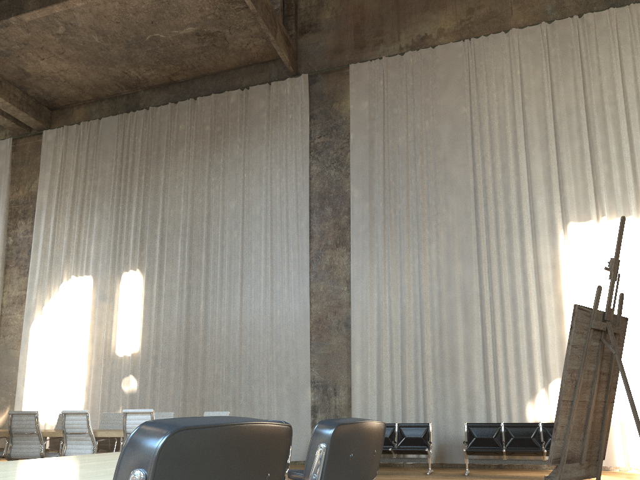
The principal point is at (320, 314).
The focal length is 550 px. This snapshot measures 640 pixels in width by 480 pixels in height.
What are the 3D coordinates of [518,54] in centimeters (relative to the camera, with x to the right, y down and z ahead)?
(401, -526, 1109)

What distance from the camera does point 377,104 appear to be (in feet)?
38.9

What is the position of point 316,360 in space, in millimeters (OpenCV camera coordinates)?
(-72, 972, 11443)

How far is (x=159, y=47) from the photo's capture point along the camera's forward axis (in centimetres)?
1267

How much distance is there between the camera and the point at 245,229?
1241cm

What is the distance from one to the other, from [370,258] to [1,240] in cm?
1023

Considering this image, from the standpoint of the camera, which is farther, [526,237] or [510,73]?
[510,73]

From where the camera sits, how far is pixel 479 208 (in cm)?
1070

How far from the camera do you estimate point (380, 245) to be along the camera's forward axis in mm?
11228

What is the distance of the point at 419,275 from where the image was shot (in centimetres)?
1092

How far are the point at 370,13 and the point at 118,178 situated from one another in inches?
284

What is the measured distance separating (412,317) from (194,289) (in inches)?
197

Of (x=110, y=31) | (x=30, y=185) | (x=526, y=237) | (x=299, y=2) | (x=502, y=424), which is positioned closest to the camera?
(x=502, y=424)

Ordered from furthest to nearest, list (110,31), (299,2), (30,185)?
(30,185)
(299,2)
(110,31)

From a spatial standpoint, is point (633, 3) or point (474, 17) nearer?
point (633, 3)

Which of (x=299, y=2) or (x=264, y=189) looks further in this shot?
(x=299, y=2)

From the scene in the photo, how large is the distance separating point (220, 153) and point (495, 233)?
6.58 metres

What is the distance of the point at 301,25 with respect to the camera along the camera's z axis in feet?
42.9

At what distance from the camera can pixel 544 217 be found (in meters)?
10.3

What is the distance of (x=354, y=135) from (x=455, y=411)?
20.3 ft

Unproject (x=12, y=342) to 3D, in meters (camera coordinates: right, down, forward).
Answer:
(-7.94, 0.72, 14.20)

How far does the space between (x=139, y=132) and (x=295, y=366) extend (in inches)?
292

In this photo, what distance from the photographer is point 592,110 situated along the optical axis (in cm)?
1035
